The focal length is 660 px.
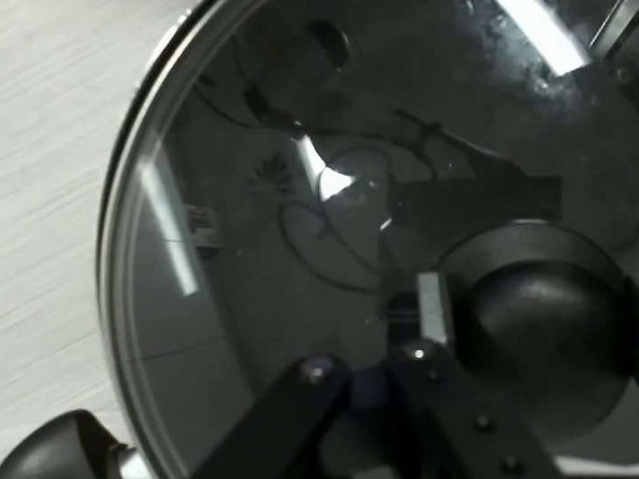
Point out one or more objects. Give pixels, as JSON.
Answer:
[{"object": "clear glass lid", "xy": [511, 188]}]

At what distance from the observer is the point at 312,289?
0.206 meters

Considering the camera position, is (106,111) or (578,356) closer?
(578,356)

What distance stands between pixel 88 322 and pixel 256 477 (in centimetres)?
26.9

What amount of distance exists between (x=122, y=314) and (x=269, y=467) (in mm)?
131

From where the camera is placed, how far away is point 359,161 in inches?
7.92

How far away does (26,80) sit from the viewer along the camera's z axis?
33.1cm

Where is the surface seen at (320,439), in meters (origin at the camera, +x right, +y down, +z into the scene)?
(0.000, 0.032, 0.105)

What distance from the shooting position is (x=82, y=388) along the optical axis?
348 mm

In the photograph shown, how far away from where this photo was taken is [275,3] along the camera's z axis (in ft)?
0.658

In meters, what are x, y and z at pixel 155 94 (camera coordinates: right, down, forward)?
(-0.049, -0.044, 0.208)

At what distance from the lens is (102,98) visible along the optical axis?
0.325 meters

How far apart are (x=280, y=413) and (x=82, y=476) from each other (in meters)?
0.161

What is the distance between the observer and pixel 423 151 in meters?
0.198

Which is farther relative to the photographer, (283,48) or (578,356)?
(283,48)

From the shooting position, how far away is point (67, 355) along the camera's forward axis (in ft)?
1.137

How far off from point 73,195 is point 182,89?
150mm

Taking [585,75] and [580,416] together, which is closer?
[580,416]
